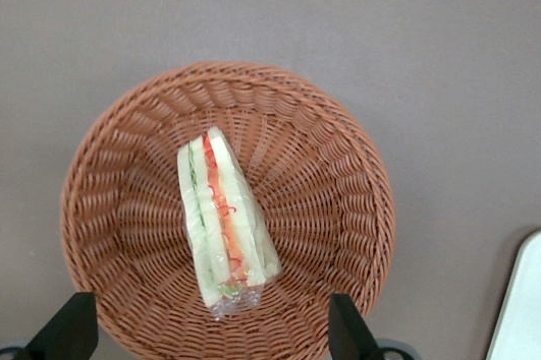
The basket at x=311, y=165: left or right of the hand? The answer is right.
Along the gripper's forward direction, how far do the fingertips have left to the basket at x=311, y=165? 21.9 cm in the pointing direction.
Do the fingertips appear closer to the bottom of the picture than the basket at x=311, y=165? Yes.
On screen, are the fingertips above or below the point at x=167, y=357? The fingertips appear above the point at x=167, y=357 in the photo.
